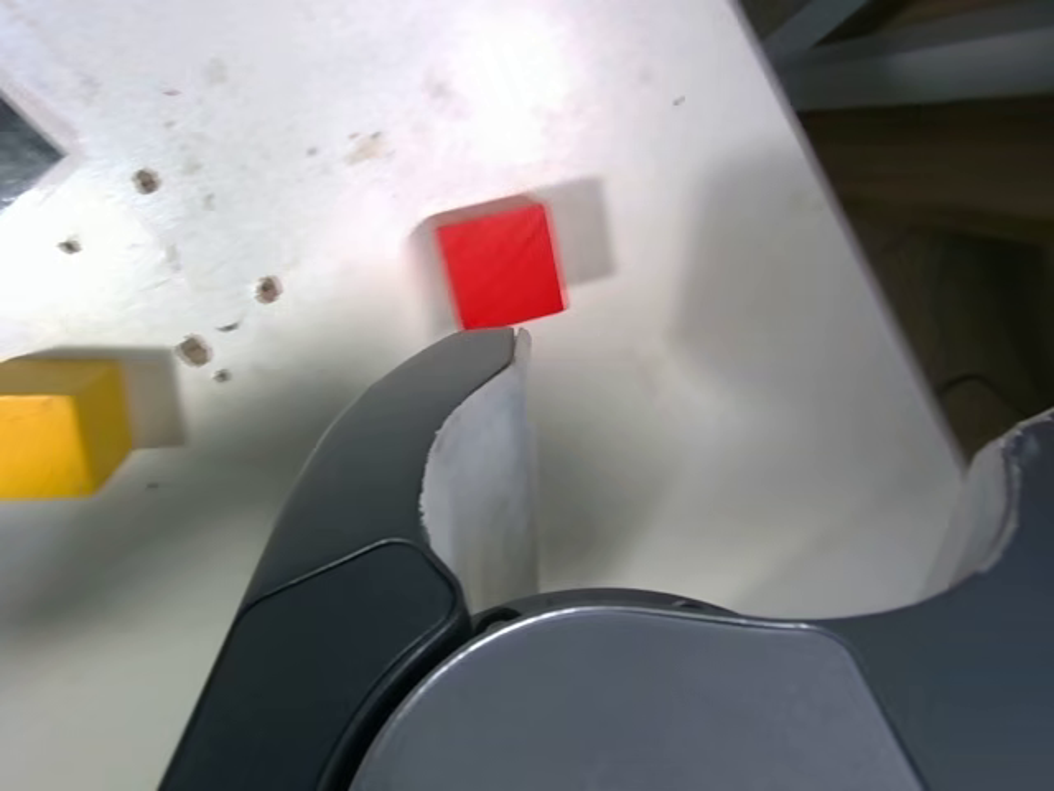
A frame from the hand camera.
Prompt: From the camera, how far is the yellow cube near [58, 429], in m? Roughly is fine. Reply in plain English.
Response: 0.22 m, roughly.

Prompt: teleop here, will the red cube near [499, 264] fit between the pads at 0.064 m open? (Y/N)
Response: Y

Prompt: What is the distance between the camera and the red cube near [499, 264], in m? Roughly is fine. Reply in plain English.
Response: 0.23 m from the camera.

